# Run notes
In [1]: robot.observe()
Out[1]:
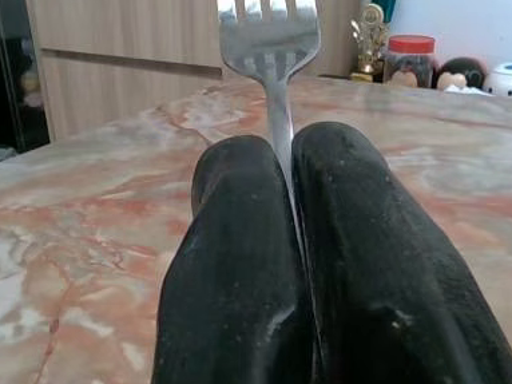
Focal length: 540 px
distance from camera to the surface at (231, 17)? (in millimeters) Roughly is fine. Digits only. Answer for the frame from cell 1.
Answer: 118
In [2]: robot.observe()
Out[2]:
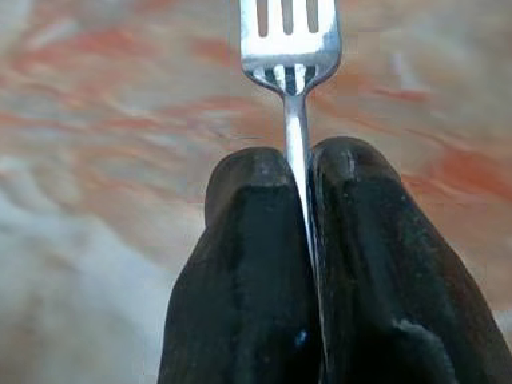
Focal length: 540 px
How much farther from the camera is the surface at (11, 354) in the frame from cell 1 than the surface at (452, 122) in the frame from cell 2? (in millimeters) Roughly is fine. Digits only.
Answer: 43
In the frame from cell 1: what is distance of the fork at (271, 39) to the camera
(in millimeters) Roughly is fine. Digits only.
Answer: 117
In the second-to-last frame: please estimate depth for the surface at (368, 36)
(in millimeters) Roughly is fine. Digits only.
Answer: 1276
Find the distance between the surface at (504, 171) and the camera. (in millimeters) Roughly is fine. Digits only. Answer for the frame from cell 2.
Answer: 215
